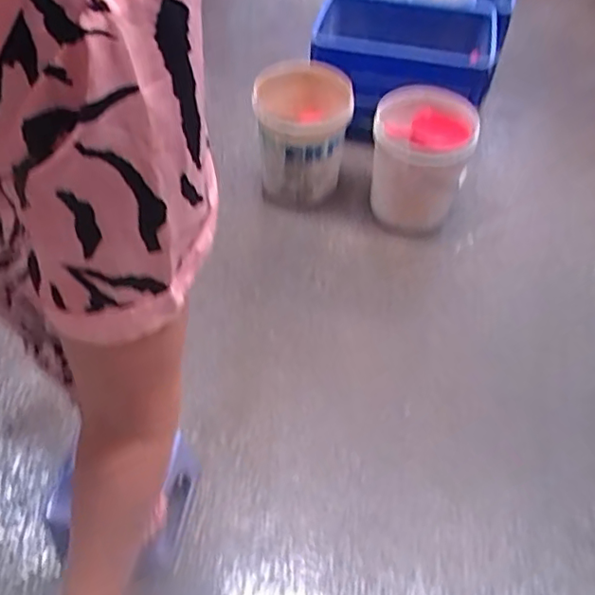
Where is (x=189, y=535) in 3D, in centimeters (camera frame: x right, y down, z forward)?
(-24.2, 53.2, 129.2)

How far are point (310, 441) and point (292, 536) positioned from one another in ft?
0.821

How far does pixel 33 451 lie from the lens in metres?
1.364

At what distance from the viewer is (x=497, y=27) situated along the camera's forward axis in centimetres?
187.6

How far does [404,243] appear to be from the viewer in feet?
5.665

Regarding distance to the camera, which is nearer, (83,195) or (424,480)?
(83,195)

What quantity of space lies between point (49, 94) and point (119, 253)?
0.246 ft

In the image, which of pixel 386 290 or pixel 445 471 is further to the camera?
pixel 386 290

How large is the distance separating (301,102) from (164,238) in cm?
166.7

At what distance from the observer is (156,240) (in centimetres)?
25.0

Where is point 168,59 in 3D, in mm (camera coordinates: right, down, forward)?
(-44, -82, 199)

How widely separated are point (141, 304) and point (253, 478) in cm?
118.5

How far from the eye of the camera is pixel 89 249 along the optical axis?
24.1 cm

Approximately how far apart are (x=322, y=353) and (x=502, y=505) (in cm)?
58.3

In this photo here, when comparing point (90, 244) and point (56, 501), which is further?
point (56, 501)

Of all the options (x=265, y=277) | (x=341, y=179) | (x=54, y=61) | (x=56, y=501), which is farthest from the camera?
(x=341, y=179)

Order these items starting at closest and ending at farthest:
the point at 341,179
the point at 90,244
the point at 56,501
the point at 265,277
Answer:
the point at 90,244, the point at 56,501, the point at 265,277, the point at 341,179

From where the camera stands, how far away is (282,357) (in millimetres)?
1593

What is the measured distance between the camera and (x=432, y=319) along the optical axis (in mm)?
1714

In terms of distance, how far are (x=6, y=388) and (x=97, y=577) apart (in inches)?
48.84

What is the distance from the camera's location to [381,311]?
1.714 meters

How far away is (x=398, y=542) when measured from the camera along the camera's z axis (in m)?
1.301

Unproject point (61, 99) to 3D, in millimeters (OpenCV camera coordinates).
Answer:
(-78, -65, 190)
